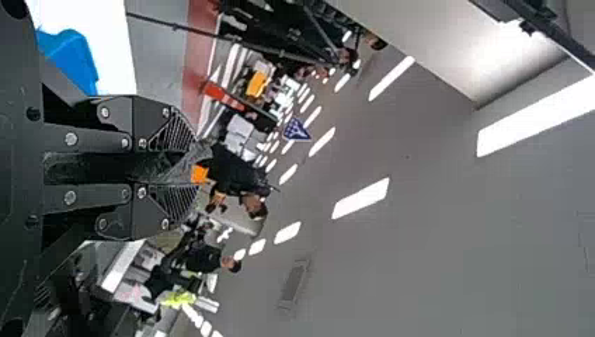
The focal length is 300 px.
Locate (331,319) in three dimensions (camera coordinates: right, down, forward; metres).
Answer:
(0.343, 1.534, 3.047)

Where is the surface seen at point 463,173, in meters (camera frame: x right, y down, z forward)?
(1.339, 0.048, 2.440)

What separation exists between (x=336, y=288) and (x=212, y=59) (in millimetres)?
3736

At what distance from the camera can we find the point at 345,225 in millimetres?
3754

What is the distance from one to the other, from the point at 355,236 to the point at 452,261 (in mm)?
1388

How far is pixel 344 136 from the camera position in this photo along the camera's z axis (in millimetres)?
5413

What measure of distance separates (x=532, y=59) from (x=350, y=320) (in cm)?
256.7

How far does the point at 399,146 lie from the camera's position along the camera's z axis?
3601 millimetres

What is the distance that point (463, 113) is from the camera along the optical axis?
2.834 m

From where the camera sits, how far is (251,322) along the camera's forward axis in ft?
15.752

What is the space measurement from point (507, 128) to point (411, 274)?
1319mm

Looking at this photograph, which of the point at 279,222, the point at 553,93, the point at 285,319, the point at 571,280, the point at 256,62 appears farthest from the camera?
the point at 256,62

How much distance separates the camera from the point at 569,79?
6.538 feet

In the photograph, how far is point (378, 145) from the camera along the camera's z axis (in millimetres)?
4110

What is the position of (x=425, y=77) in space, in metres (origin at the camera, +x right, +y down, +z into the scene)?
(1.627, -1.139, 3.844)

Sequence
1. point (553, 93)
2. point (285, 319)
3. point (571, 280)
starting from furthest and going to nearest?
point (285, 319)
point (553, 93)
point (571, 280)

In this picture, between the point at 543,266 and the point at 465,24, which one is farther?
the point at 465,24

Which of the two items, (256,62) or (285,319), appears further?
(256,62)

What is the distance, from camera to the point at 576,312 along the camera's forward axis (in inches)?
53.83

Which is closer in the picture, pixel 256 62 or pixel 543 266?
pixel 543 266

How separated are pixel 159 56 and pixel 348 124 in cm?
356.8

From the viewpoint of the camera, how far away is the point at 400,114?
12.987ft

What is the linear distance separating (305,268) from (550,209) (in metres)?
2.858
